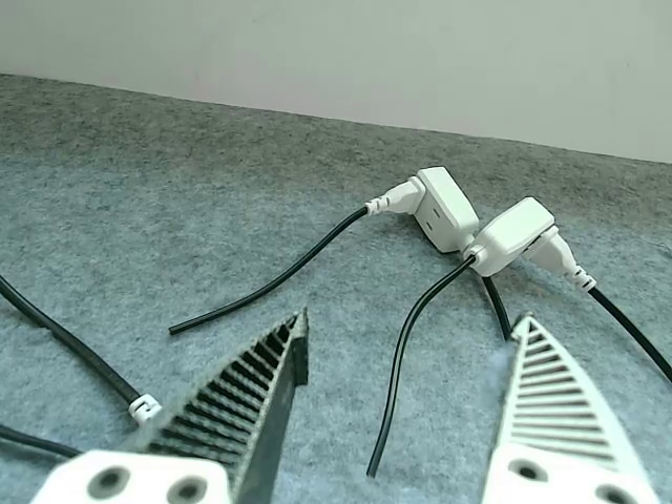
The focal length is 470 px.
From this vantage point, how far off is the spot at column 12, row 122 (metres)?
0.328

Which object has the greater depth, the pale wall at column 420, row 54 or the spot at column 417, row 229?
pale wall at column 420, row 54

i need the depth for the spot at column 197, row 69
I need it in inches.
14.7

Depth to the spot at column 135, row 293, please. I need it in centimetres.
23.1

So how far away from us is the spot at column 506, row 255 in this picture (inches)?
9.6

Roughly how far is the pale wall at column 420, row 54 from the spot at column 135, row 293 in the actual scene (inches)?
10.7

